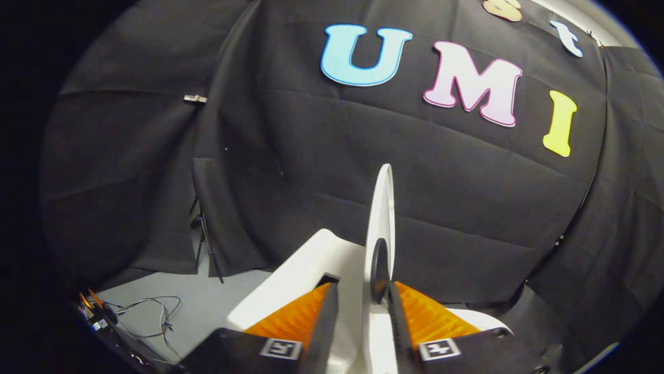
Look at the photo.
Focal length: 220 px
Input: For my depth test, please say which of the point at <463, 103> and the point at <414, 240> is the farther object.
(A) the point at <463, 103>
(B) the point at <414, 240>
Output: (B)
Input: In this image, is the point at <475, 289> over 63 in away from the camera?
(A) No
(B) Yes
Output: (A)
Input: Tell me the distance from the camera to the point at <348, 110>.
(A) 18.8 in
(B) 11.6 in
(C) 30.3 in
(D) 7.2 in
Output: (C)
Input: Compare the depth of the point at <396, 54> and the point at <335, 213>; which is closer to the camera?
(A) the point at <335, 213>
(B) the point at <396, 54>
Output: (B)
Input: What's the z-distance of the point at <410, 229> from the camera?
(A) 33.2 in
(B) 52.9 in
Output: (A)
